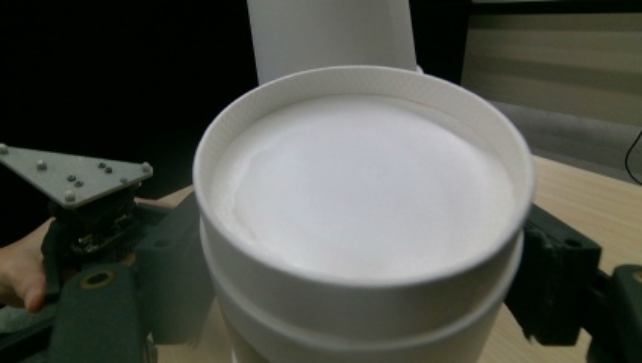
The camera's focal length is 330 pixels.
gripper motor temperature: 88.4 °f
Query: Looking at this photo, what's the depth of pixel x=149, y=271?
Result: ~6.7 cm
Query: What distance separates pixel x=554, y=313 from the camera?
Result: ~7.1 cm
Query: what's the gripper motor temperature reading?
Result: the gripper motor is reading 88.4 °f.
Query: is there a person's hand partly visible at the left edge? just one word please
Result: yes
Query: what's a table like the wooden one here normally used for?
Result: it's normally used for putting things on while you work or eat.
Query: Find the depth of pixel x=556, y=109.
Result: ~139.5 cm
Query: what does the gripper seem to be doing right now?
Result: it seems to be gripping a round white object between its jaws.
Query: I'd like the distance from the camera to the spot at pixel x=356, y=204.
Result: ~6.9 cm
